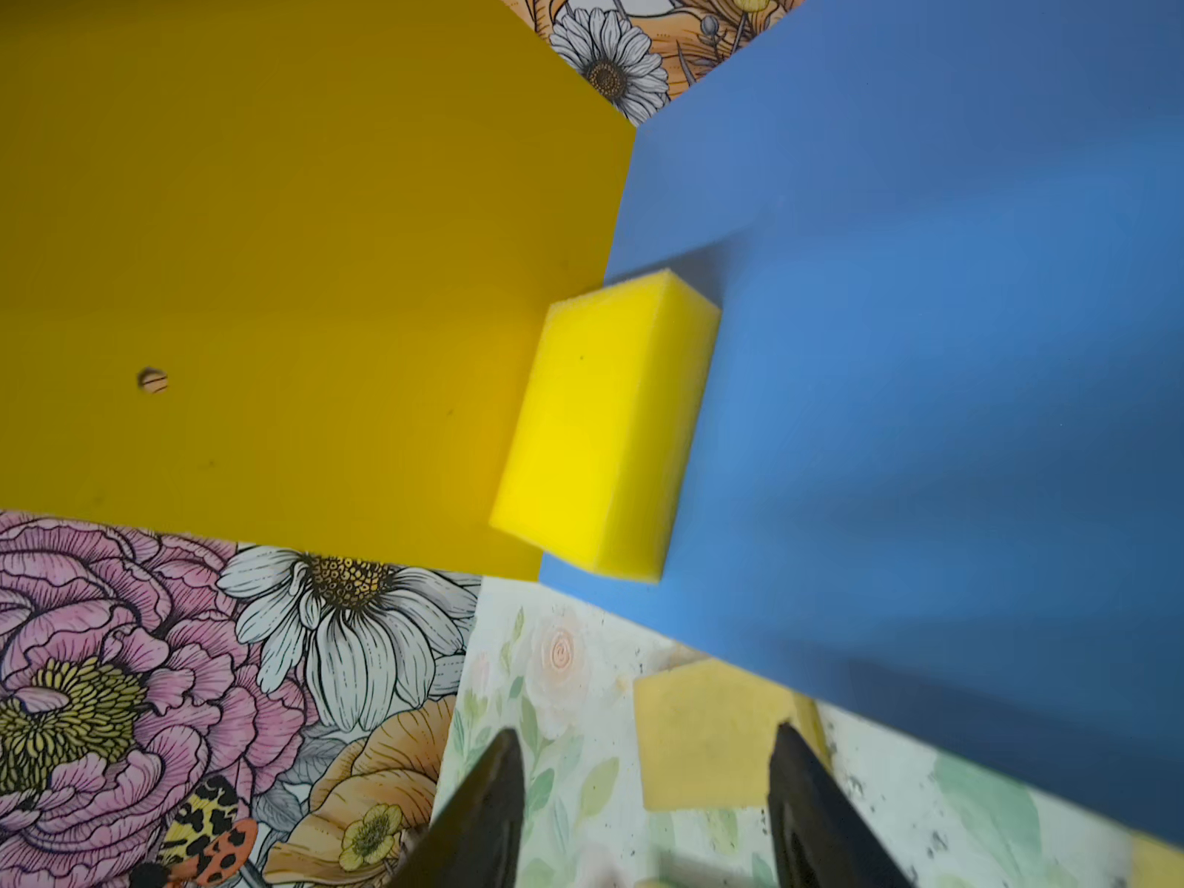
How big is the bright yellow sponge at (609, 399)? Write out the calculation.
Physical span ≈ 8.5 cm
Edge pixels: (571, 563), (638, 279)
Apparent span = sqrt((638 - 571)^2 + (563 - 279)^2) = 292 px
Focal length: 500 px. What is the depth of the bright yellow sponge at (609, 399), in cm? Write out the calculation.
Distance from the camera = focal length * physical span / apparent span = 500 * 8.5 / 292 = 14.6 cm
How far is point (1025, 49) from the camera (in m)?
0.108
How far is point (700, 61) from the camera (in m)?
0.449
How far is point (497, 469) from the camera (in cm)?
19.3
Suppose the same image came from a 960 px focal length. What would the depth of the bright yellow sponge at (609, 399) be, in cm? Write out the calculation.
Distance from the camera = focal length * physical span / apparent span = 960 * 8.5 / 292 = 27.9 cm
